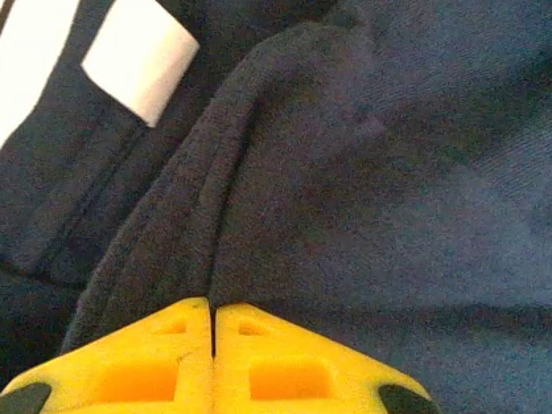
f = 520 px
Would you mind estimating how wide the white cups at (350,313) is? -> I can't tell, because I don't see any white cups.
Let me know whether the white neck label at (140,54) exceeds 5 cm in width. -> no
